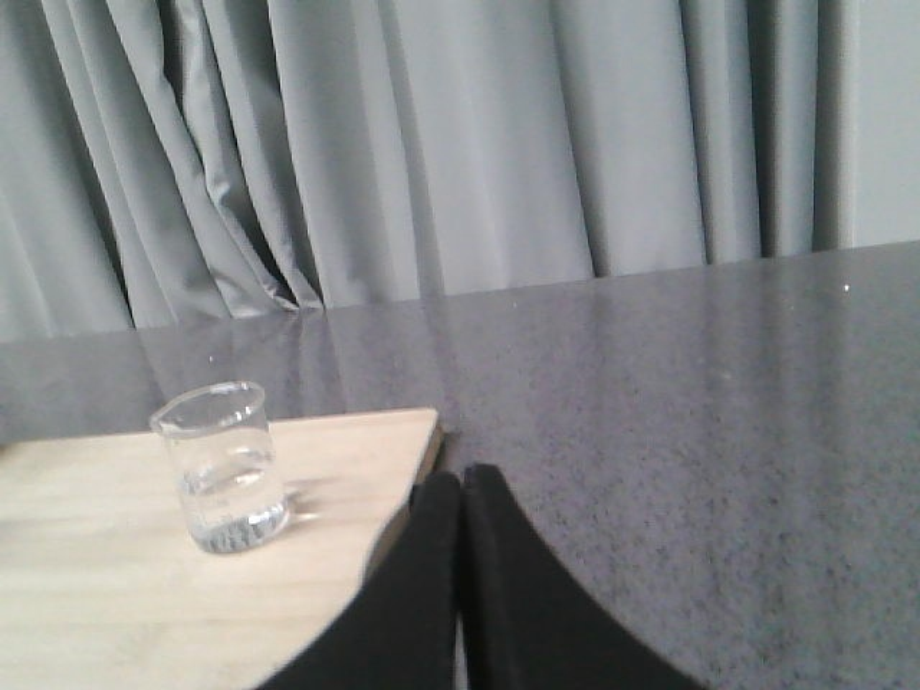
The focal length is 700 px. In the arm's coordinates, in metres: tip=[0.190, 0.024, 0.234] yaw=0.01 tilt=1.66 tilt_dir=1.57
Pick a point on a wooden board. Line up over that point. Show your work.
Wooden board: at (112, 603)
Spot straight below the gripper: below the picture
Gap right in the picture ~ -0.165 m
Gap up in the picture ~ 0.151 m
Picture right, in the arm's axes = (cos(yaw), sin(yaw)) = (cos(0.01), sin(0.01)) = (1.000, 0.010)
Picture up, in the arm's axes = (-sin(yaw), cos(yaw)) = (-0.010, 1.000)
Move = gap right * picture right + gap up * picture up = -0.165 * (1.000, 0.010) + 0.151 * (-0.010, 1.000) = (-0.167, 0.149) m
Goal = tip + move = (0.190, 0.024) + (-0.167, 0.149) = (0.023, 0.173) m
Distance to move = sqrt((-0.167)**2 + 0.149**2) = 0.224 m
Lined up before moving (within 0.02 m)? 0.224 >= 0.02, so no
